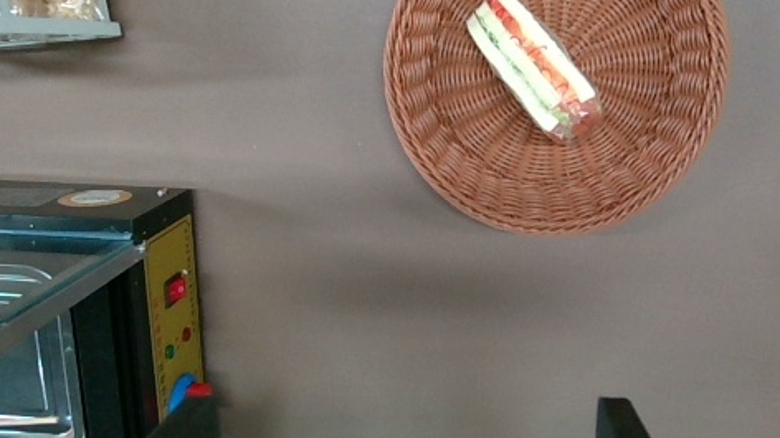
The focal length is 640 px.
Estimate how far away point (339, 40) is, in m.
0.60
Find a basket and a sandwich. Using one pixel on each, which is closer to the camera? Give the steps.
Basket: at (655, 128), depth ≈ 59.4 cm
Sandwich: at (534, 63), depth ≈ 50.8 cm
Depths: 50.8 < 59.4
Closer: sandwich
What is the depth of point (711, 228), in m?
0.64
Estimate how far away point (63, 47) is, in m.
0.61
